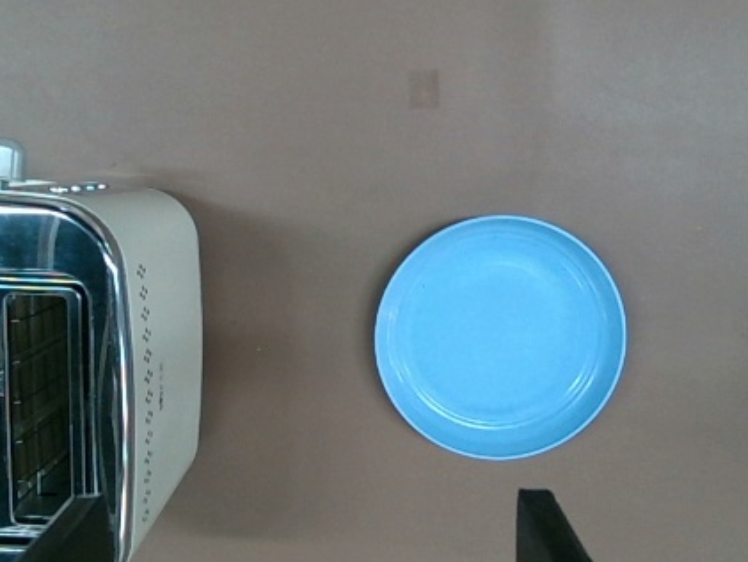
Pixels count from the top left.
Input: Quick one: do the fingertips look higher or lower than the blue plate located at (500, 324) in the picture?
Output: In the picture, the fingertips appear lower than the blue plate located at (500, 324).
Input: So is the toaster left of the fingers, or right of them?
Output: For the toaster, it's left.
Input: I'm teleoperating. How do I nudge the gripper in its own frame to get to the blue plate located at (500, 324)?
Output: It's 123 mm right, 35 mm down and 396 mm forward.
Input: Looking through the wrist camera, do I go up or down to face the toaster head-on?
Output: The answer is up.
